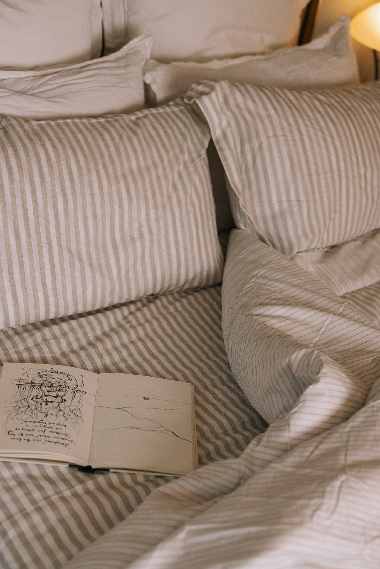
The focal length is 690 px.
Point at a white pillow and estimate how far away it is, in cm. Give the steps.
Position in the image: (265, 68)
Edges: (145, 82), (353, 56)
Apparent size = √((353 - 145)² + (82 - 56)²) = 210 px
True size ≈ 64.1 cm
Distance = focal length × true size / apparent size = 690 × 64.1 / 210 = 210.6 cm
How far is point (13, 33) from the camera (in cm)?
168.5
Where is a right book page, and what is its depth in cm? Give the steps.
Position in the image: (143, 424)
Edges: (95, 404), (195, 447)
Apparent size = √((195 - 95)² + (447 - 404)²) = 109 px
True size ≈ 22.3 cm
Distance = focal length × true size / apparent size = 690 × 22.3 / 109 = 141.2 cm
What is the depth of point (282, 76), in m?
2.07
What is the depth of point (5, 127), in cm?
156.6
